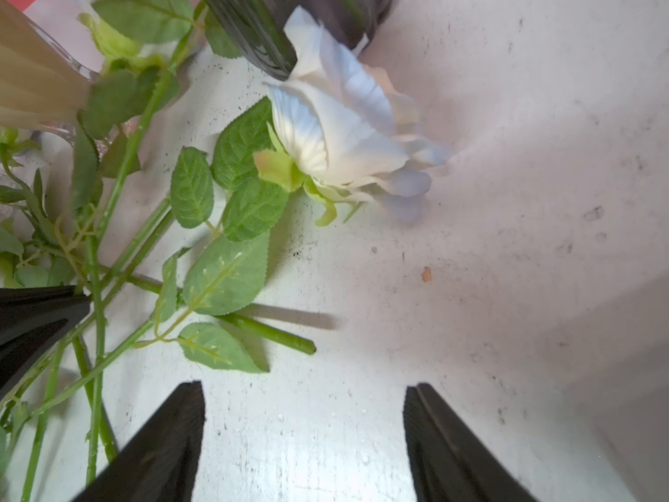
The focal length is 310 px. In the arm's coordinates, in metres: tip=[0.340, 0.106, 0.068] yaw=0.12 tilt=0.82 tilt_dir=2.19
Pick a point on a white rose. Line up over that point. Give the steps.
White rose: pixel (353, 140)
Where the gripper would land: (368, 367)
Offset right in the image ≈ 0.013 m (measured in the arm's xy plane; from this camera angle, the point appears left of the landing spot)
Offset up in the image ≈ 0.083 m
Image right, in the arm's axes = (cos(yaw), sin(yaw)) = (cos(0.12), sin(0.12)) = (0.993, 0.120)
Image up, in the arm's axes = (-sin(yaw), cos(yaw)) = (-0.120, 0.993)
Move = offset right × image right + offset up × image up = 0.013 × (0.993, 0.120) + 0.083 × (-0.120, 0.993) = (0.003, 0.084) m
New position = tip + move = (0.340, 0.106) + (0.003, 0.084) = (0.343, 0.190) m
Length of the move = √(0.003² + 0.084²) = 0.084 m
Lined up before moving (within 0.02 m)? 0.084 ≥ 0.02, so no
